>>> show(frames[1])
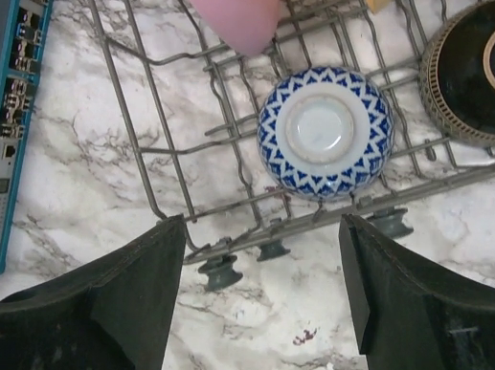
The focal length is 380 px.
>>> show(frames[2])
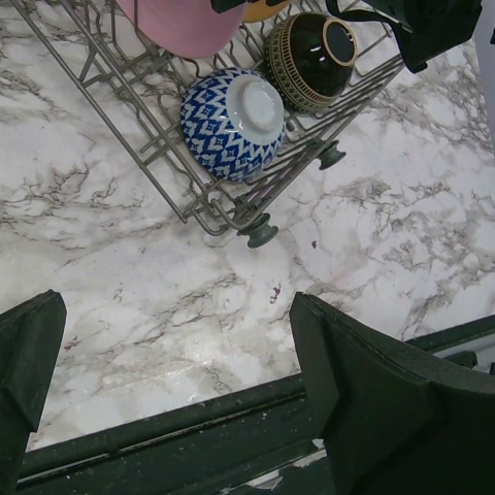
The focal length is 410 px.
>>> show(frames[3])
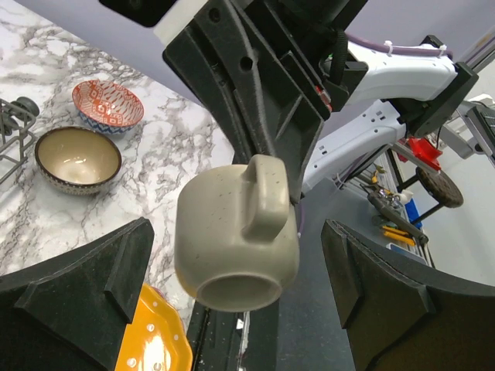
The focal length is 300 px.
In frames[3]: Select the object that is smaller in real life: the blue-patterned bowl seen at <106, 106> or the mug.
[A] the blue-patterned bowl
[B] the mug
B
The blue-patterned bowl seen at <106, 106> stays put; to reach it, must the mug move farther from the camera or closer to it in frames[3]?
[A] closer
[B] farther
B
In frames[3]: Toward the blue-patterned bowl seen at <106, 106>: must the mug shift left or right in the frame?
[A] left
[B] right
A
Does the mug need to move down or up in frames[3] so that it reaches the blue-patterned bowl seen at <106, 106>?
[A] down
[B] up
B
